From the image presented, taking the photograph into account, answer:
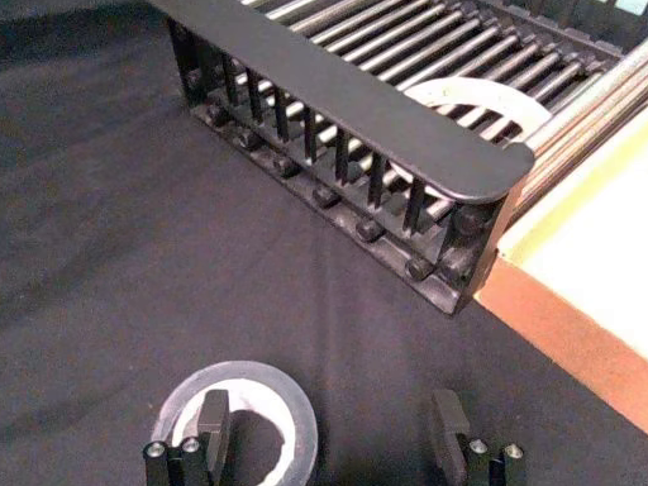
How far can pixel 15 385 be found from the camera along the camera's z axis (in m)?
0.211

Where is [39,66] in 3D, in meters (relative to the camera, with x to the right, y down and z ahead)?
(-0.213, -0.132, 0.369)

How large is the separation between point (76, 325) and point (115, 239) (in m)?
0.052

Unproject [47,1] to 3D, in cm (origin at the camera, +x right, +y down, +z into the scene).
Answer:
(-24.2, -21.1, 43.2)

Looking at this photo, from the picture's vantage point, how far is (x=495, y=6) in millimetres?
373

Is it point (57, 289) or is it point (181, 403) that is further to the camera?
point (57, 289)

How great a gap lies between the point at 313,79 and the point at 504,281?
0.381 feet

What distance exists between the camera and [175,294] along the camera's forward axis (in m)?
0.239

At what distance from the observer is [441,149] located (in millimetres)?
170

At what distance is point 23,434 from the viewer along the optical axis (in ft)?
0.648

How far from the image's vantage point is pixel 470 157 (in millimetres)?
167

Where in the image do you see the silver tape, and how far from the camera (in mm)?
[286,406], 184 mm

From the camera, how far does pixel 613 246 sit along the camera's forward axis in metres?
0.251

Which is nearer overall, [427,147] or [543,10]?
[427,147]

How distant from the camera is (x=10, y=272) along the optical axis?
0.249 metres

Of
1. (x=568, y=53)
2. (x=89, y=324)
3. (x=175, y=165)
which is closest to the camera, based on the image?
(x=89, y=324)

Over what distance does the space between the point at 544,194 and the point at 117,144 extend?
24.7 centimetres

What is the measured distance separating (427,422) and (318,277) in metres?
0.084
